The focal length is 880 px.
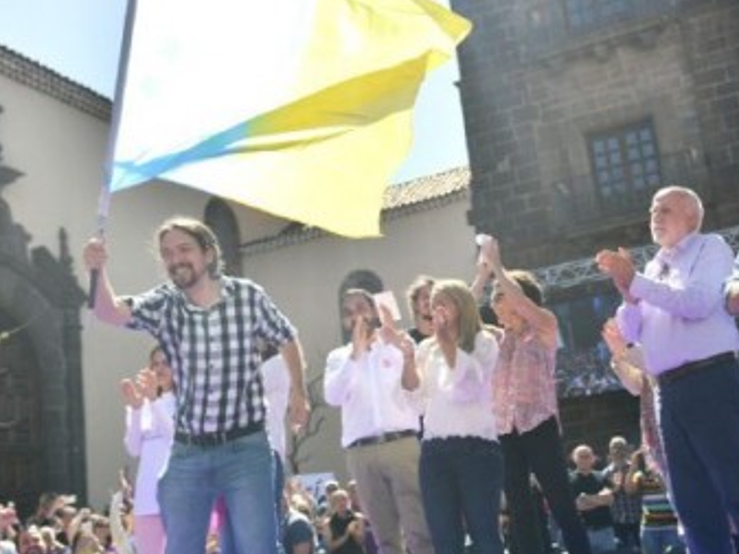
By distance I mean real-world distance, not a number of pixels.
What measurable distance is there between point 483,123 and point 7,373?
10813 millimetres

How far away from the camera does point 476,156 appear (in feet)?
61.7

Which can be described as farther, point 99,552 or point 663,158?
point 663,158

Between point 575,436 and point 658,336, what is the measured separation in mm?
13922

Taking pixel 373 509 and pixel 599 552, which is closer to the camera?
pixel 373 509

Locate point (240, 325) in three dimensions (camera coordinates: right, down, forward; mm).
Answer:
(-554, 209, 3786)

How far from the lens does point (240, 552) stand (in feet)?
11.6

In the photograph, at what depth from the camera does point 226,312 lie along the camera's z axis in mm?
3798

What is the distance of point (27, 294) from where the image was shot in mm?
17427

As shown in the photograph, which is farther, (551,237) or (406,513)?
(551,237)

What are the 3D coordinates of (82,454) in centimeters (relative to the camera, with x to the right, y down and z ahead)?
(-569, 353, 1752)

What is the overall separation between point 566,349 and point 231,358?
14.6m

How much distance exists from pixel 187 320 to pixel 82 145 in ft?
55.8

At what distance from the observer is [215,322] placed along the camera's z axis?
148 inches

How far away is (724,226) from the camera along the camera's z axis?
16.6 meters

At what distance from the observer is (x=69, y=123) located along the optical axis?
19.4 meters

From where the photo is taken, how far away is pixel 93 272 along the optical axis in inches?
143

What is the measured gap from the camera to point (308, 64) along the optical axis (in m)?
4.65

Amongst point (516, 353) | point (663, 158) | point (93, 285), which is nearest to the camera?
point (93, 285)

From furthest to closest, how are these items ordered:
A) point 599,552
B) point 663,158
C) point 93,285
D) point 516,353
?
point 663,158 > point 599,552 > point 516,353 > point 93,285

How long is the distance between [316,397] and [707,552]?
1968cm

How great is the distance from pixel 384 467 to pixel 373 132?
1797mm

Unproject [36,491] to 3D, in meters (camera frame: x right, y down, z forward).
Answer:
(-6.36, 4.11, 16.87)
